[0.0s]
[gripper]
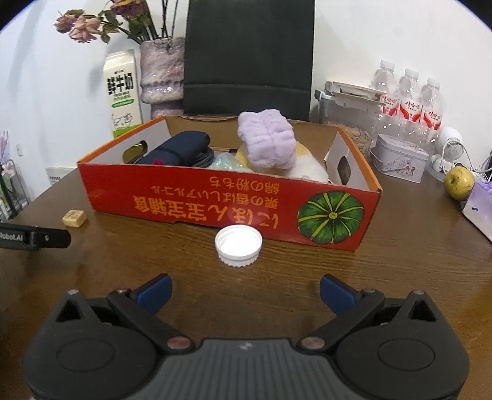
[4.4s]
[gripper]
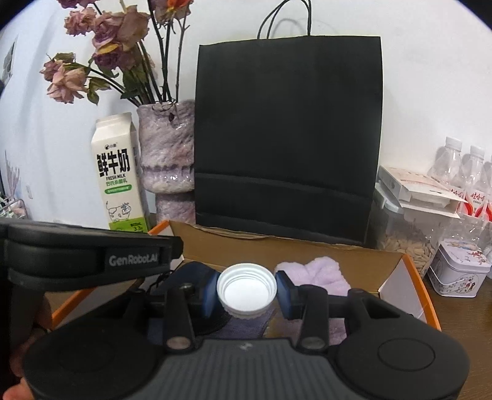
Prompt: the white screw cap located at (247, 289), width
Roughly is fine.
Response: 3 cm

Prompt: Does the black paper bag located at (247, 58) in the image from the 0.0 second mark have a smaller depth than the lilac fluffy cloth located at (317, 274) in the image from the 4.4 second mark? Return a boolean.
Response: False

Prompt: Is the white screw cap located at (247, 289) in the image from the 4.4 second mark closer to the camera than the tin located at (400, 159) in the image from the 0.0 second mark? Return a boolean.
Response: True

